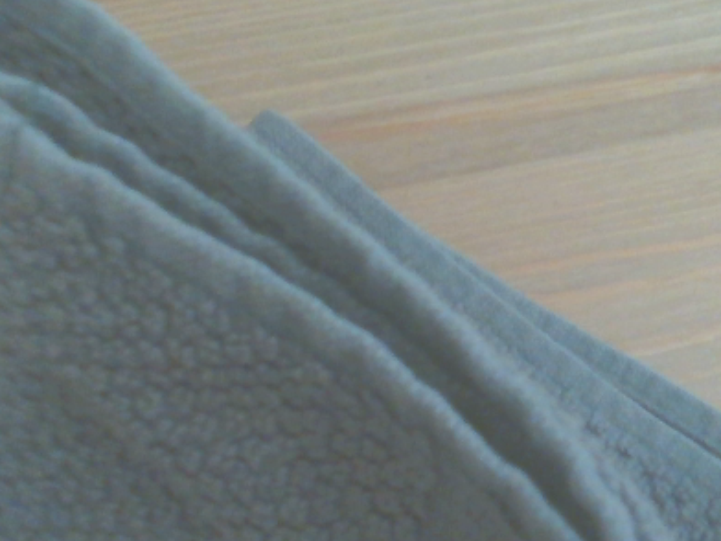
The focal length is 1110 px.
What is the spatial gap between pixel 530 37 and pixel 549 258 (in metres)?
0.057

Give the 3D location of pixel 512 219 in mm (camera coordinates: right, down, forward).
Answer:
(36, -12, 260)

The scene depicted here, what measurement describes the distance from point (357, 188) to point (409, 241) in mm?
18

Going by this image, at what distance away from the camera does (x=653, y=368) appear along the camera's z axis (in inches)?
9.89

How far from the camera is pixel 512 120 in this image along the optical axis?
0.266 meters

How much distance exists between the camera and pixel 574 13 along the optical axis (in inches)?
10.82

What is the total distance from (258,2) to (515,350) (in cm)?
10.6

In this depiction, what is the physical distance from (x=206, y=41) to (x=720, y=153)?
12.7 centimetres

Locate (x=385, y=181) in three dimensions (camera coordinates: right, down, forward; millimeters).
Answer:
(6, -21, 261)

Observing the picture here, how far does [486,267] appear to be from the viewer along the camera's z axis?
0.257 meters

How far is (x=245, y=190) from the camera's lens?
0.240 meters

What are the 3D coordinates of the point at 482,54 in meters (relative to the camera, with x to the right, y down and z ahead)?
(0.030, -0.053, 0.271)

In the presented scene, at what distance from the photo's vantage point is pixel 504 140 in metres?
0.265

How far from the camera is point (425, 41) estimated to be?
271 mm

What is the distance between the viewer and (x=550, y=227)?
10.22 inches

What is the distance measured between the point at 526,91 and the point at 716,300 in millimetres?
67

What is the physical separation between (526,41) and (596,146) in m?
0.032

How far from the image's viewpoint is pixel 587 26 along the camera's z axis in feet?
0.899
